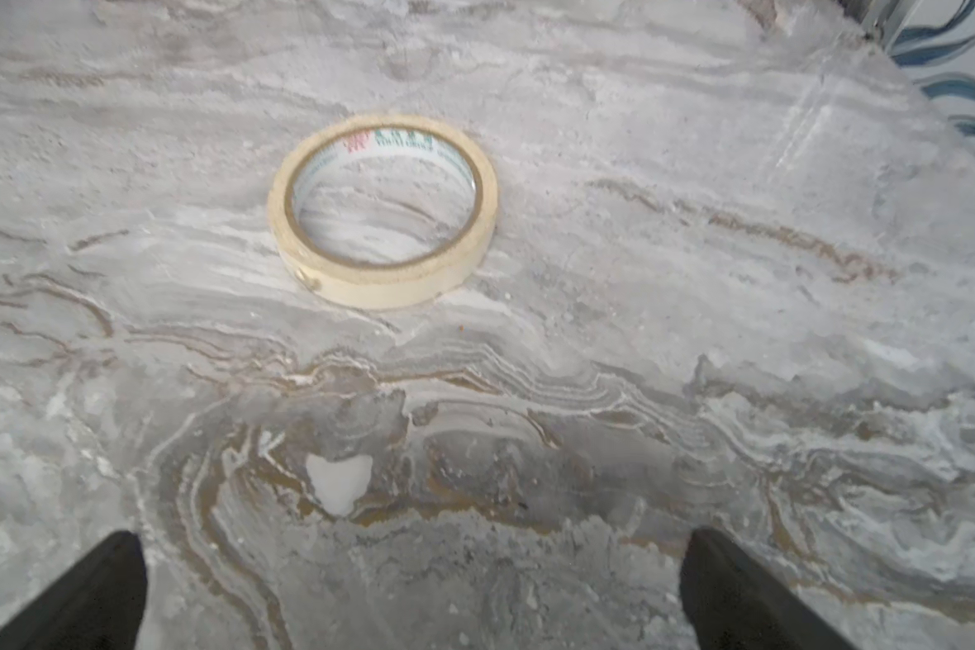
Query: how far sideways is the tape roll at (x=359, y=285) from the tool tip
Tell me briefly.
Result: Something like 2.5 centimeters left.
Query: what's the forward distance to the tape roll at (x=359, y=285) from the fingertips along the tool axis
Tell me briefly.
Result: The tape roll at (x=359, y=285): 11.8 centimeters.
